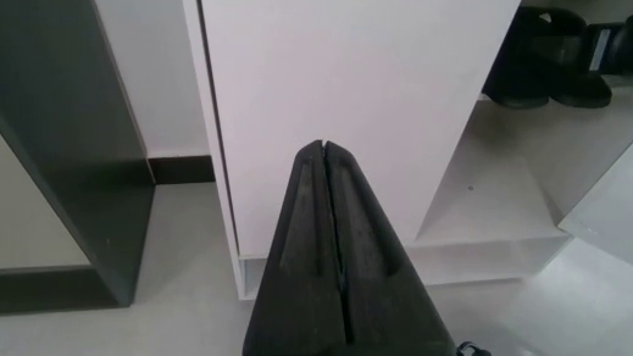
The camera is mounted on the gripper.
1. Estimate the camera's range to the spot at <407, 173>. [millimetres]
438 mm
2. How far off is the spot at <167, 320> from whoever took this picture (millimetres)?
586 mm
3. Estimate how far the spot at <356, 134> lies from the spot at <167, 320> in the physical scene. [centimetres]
42 cm
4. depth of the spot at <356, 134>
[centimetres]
38 cm
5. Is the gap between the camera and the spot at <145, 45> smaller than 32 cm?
nope
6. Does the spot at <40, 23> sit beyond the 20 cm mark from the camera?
yep
